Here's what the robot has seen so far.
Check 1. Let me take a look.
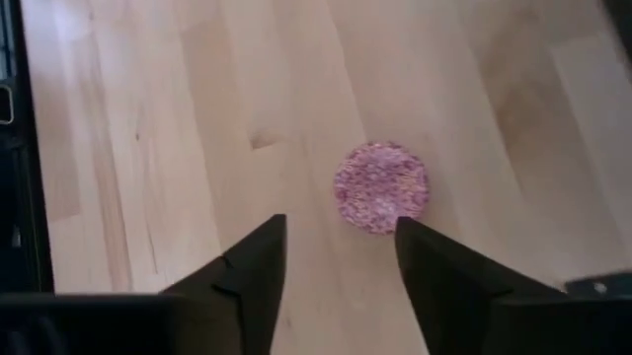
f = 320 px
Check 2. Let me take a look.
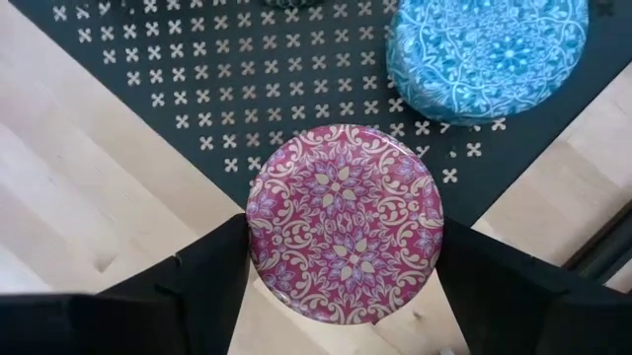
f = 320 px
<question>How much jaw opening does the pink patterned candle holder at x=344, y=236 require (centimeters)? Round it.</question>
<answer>6 centimeters</answer>
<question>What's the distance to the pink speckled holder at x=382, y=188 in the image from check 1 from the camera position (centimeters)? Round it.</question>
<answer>21 centimeters</answer>
